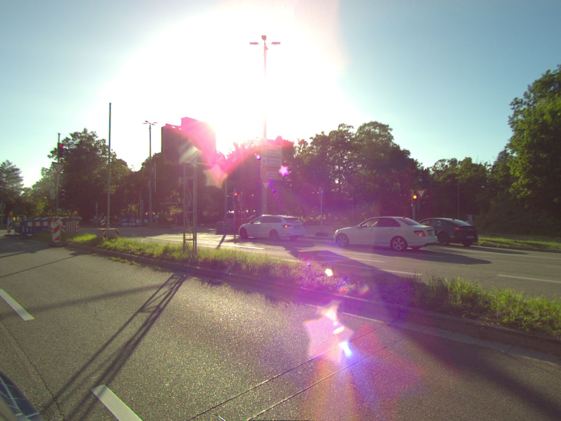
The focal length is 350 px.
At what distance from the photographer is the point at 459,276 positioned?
26.6 ft

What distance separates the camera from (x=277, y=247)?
1586cm

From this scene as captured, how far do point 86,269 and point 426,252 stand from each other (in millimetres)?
11869

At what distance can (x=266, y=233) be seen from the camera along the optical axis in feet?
65.4

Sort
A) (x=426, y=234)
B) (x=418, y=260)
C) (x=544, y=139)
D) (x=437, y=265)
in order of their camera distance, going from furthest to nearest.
1. (x=544, y=139)
2. (x=426, y=234)
3. (x=418, y=260)
4. (x=437, y=265)

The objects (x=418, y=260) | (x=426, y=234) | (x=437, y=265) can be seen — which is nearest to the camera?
(x=437, y=265)

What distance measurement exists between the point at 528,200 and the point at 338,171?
145ft

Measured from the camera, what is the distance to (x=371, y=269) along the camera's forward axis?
29.6ft

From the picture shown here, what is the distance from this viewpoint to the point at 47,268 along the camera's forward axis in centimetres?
967

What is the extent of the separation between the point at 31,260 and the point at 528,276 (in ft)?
46.9

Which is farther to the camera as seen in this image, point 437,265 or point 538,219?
point 538,219

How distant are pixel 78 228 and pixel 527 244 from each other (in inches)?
890

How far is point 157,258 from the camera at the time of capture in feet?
33.3

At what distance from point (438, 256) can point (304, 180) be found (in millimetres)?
58637

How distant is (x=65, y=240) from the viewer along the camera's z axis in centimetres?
1696

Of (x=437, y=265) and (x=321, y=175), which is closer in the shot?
(x=437, y=265)

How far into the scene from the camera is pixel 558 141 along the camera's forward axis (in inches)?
890

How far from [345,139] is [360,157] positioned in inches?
233

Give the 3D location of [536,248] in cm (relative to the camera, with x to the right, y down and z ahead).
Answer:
(1230, 177, 1676)

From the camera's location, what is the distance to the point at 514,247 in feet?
58.0

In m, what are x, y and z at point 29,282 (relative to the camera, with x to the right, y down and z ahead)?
(-5.61, 1.56, 7.84)

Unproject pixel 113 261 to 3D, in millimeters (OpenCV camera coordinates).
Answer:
(-5148, 1540, 10804)

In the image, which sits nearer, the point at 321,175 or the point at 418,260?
the point at 418,260
